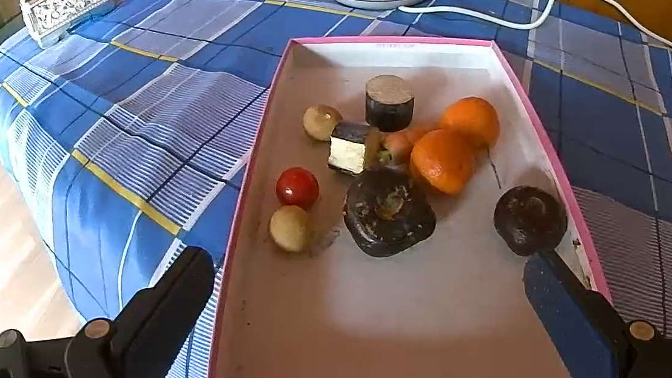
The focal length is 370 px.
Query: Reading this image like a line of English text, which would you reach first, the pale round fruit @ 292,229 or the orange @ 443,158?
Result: the pale round fruit
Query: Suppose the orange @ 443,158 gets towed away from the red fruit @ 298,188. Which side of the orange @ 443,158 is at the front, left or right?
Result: right
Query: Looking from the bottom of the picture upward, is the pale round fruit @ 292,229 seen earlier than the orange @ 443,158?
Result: yes
